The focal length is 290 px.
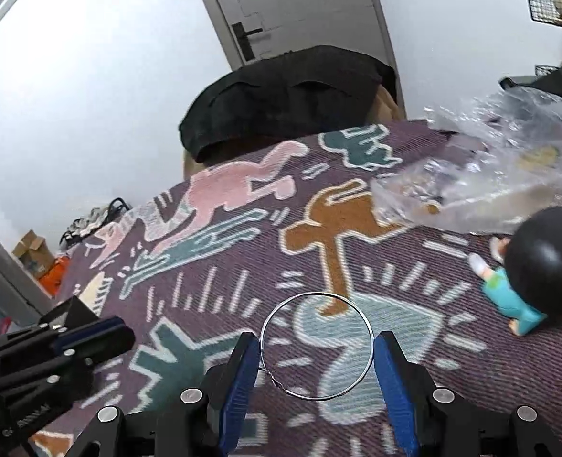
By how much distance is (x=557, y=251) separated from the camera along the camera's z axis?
0.331 ft

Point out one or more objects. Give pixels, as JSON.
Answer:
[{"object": "crumpled clear plastic bag", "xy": [525, 175]}, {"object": "large thin silver hoop bracelet", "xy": [316, 347]}]

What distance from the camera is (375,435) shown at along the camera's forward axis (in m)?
0.14

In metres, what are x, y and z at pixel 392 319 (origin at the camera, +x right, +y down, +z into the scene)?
(0.081, 0.065, 0.196)

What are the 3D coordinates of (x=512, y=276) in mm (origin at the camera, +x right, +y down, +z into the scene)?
(131, 24, 128)

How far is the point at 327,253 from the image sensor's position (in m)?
0.28

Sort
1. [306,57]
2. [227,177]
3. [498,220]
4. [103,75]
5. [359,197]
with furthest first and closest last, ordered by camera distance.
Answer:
[103,75]
[306,57]
[227,177]
[359,197]
[498,220]

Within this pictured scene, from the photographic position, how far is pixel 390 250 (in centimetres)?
25.0

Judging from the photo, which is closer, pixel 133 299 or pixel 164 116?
pixel 133 299

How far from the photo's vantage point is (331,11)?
126.6 cm

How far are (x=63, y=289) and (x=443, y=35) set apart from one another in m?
1.41

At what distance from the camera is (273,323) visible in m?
0.24

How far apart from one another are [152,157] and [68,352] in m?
1.80

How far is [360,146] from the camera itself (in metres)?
0.41

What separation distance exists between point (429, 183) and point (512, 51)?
72.8 centimetres

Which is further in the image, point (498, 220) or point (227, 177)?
point (227, 177)

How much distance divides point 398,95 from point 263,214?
1557 mm

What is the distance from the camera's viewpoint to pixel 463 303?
0.18m
